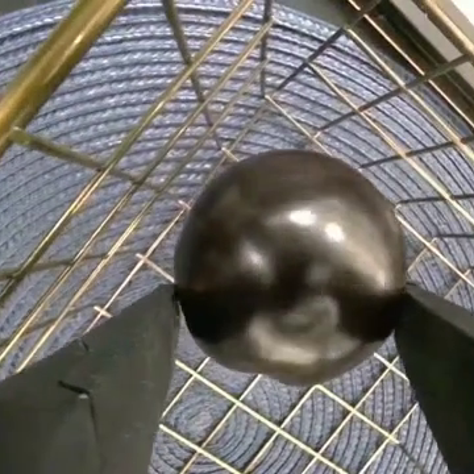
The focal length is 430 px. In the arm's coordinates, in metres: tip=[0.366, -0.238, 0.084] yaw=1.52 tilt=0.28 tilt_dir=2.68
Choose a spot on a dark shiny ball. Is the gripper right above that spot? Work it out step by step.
Dark shiny ball: at (290, 267)
Going straight down, the gripper lands at: (296, 306)
Error right in the picture ~ -0.006 m
Error up in the picture ~ 0.014 m
Picture right, in the arm's axes = (cos(yaw), sin(yaw)) = (cos(1.52), sin(1.52)) = (0.051, 0.999)
Picture up, in the arm's axes = (-sin(yaw), cos(yaw)) = (-0.999, 0.051)
Move = error right * picture right + error up * picture up = -0.006 * (0.051, 0.999) + 0.014 * (-0.999, 0.051) = (-0.014, -0.005) m
Target = tip + move = (0.366, -0.238) + (-0.014, -0.005) = (0.352, -0.243) m
Length of the move = sqrt((-0.014)**2 + (-0.005)**2) = 0.015 m
Lined up (within 0.02 m)? 0.015 < 0.02, so yes
